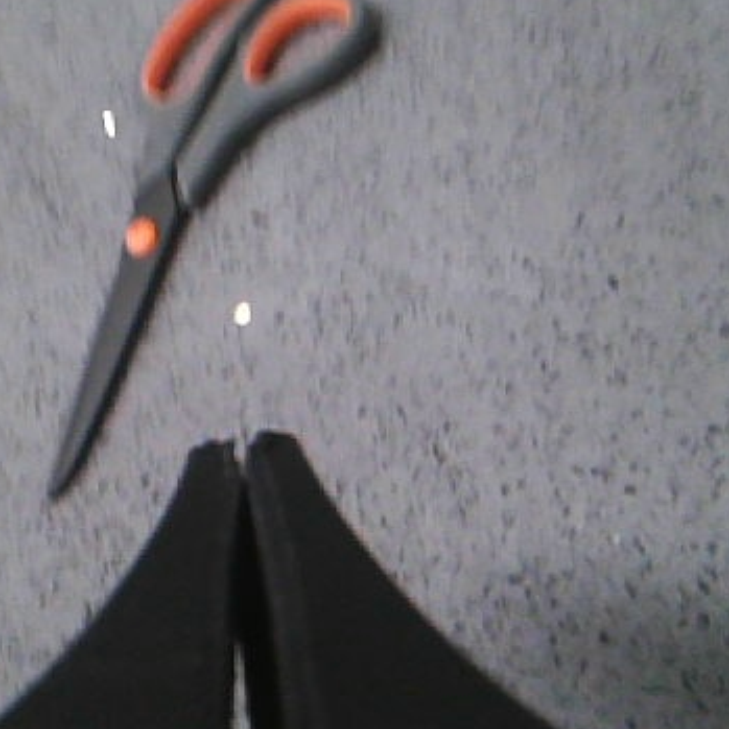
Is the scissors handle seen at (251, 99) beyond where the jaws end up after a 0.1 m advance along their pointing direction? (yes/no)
yes
